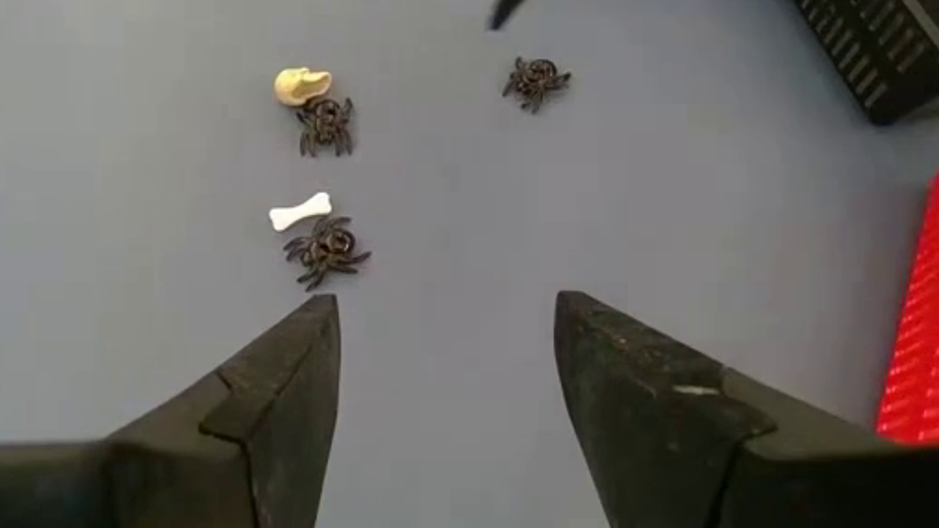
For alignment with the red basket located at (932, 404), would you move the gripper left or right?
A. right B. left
A. right
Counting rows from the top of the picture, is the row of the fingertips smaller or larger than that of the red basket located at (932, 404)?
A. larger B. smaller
B. smaller
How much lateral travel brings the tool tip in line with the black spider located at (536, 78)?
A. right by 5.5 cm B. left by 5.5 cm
A. right by 5.5 cm
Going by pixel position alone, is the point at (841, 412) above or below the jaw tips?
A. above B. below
B. below
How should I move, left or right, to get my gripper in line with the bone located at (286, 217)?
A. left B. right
A. left
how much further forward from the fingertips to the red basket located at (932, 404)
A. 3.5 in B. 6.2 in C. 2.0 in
C. 2.0 in
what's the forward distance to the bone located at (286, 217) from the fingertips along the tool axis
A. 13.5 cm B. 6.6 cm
A. 13.5 cm
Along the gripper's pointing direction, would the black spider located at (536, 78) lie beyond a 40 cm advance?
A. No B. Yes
A. No
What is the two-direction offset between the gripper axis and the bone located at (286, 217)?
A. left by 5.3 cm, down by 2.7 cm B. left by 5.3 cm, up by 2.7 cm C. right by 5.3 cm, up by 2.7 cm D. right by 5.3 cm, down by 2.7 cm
A. left by 5.3 cm, down by 2.7 cm
